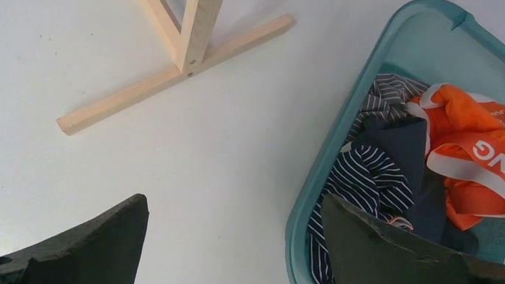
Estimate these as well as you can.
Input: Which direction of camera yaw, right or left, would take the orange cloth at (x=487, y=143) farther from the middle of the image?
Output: left
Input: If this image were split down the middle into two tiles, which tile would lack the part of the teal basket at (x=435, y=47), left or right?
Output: left
